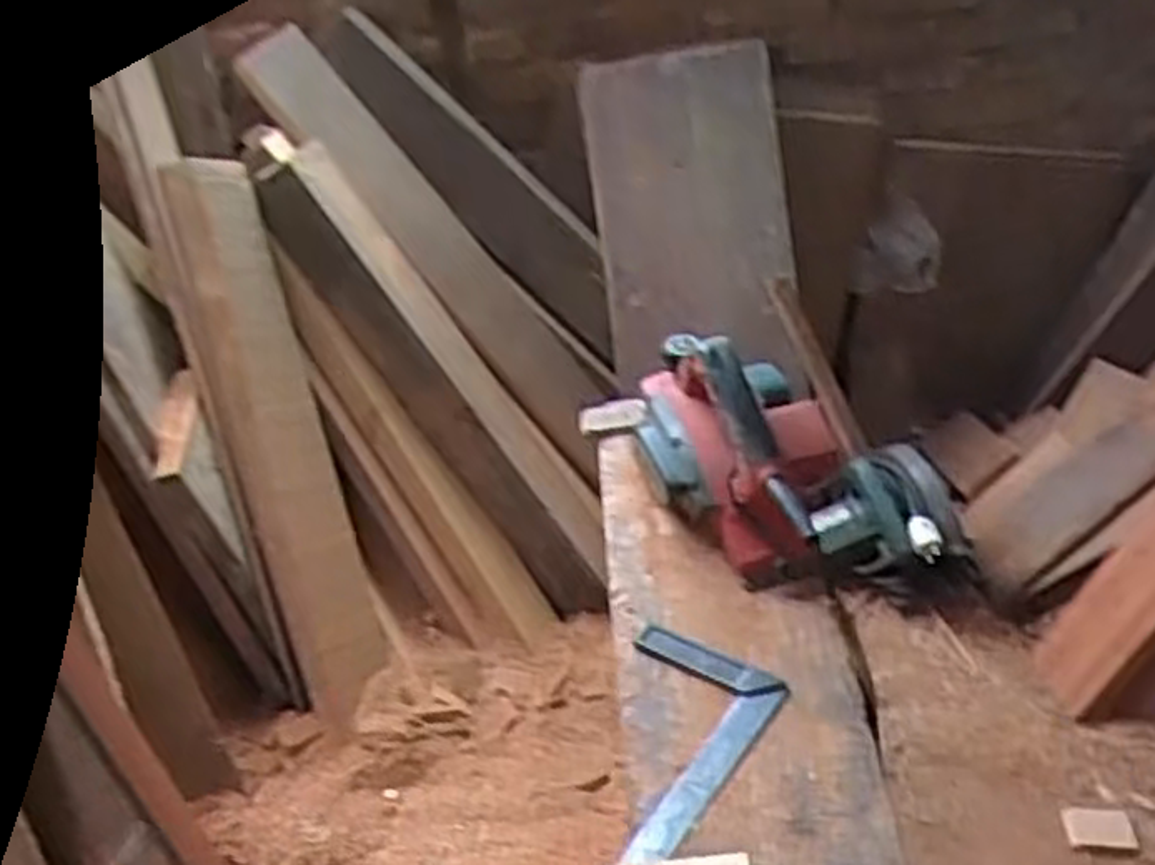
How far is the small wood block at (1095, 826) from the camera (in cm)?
140.9
